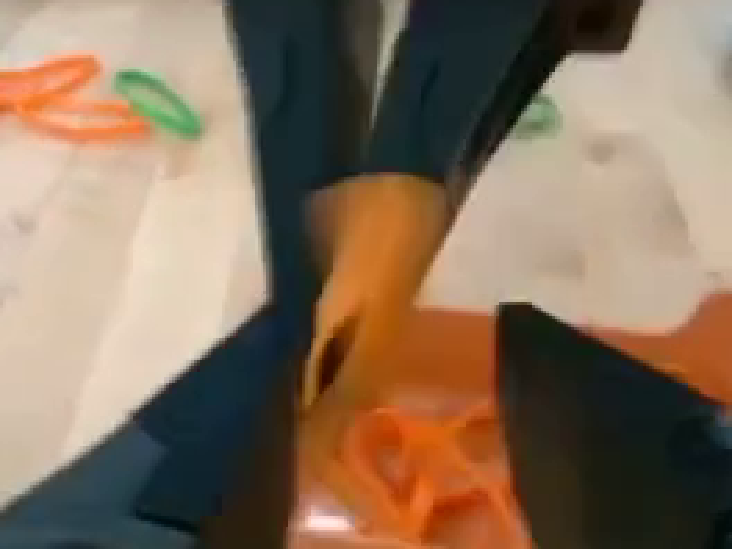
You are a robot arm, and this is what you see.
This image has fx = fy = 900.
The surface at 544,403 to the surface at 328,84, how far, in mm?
53 mm
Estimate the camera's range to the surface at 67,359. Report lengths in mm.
335 mm
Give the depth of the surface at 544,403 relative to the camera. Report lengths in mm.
91 mm
